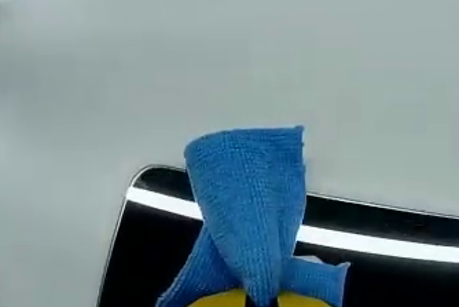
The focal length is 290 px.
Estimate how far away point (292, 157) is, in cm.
12.5
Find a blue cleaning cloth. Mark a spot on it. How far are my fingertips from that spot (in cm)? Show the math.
Where the fingertips would meet: at (268, 281), depth ≈ 12.8 cm
Blue cleaning cloth: at (246, 172), depth ≈ 11.3 cm
Ahead = object depth - fingertip depth = 11.3 - 12.8 = -1.5 cm
Right of the fingertips ≈ -1.0 cm
Down from the fingertips ≈ -5.2 cm
Straight-line distance = sqrt(ahead^2 + right^2 + down^2) = sqrt((-1.5)^2 + (-1.0)^2 + (-5.2)^2) = 5.5 cm
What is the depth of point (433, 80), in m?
0.166
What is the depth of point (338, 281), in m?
0.111
